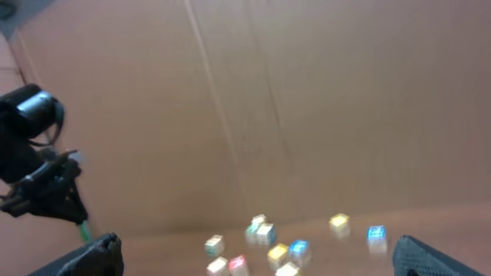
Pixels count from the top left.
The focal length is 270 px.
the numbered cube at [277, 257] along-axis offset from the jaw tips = 29cm.
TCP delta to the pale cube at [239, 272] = 5cm left / 34cm down / 29cm forward.
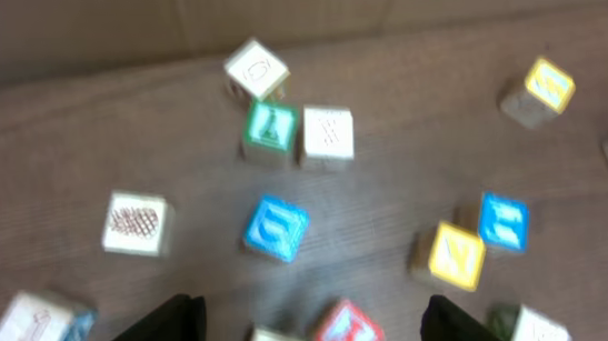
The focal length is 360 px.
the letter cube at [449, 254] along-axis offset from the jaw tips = 10cm.
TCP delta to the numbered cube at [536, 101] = 17cm right / 2cm up / 18cm forward.
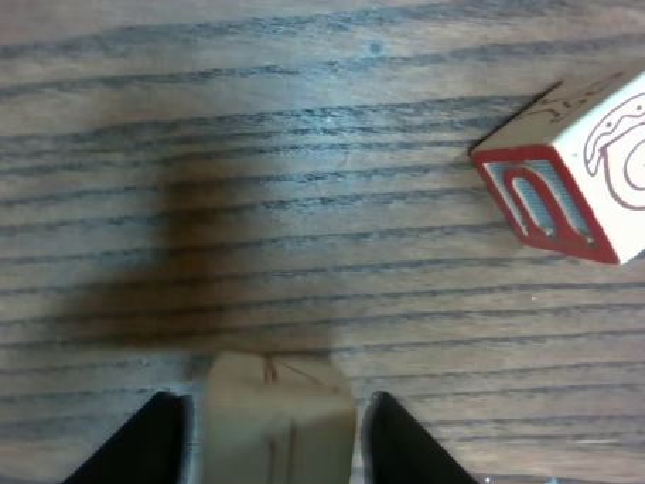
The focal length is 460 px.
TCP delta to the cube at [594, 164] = 6cm right / 5cm up / 1cm forward.
